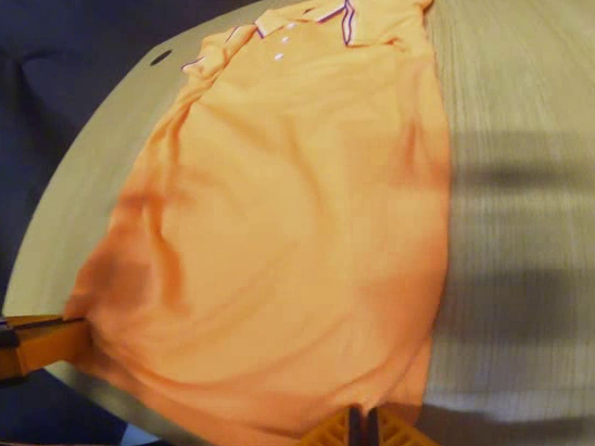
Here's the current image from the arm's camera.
Find the distance between the shirt located at [288, 228] and the camera. Measure in millimeters. Digits only.
196
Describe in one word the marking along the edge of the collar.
Striped
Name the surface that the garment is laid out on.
A pale wooden table
which one closer to camera, the spot at pixel [507, 69] or the spot at pixel [478, 225]?
spot at pixel [478, 225]
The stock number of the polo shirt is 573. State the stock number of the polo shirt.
The polo shirt's stock number is 573.
Could you estimate how far the spot at pixel [432, 113] is from the camera? Measure in millimeters. Digits only.
201
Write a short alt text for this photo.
An orange polo shirt lies spread out on a table in front of a robot's gripper.
